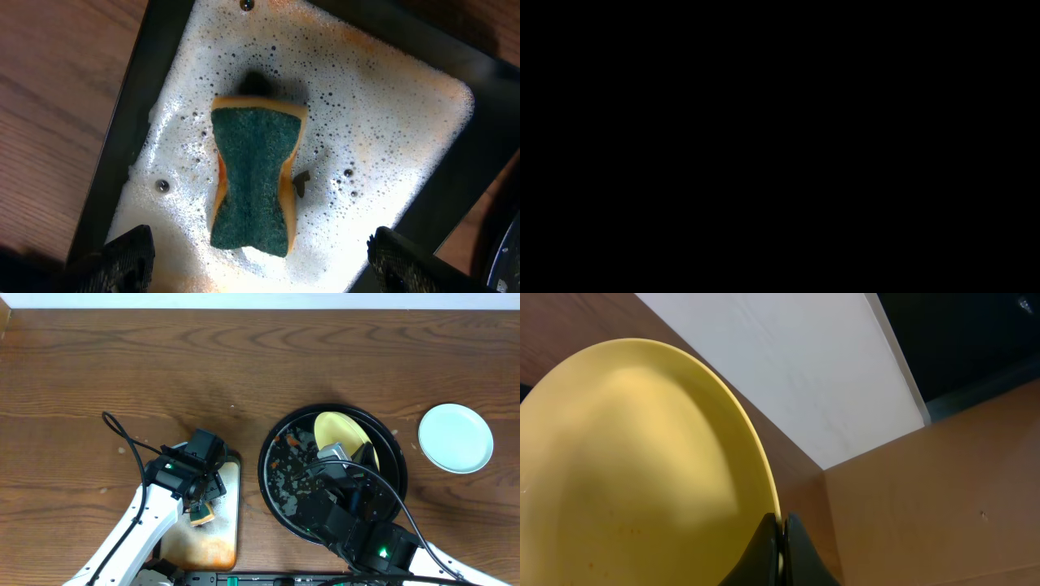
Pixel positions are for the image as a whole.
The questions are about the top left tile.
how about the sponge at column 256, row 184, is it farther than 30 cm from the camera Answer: no
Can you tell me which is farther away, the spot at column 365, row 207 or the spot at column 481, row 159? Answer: the spot at column 365, row 207
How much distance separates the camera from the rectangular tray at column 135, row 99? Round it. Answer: ~15 cm
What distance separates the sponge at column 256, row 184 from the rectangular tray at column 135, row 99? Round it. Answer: ~9 cm
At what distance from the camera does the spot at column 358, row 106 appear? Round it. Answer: ~16 cm
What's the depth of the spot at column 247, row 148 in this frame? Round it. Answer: ~14 cm
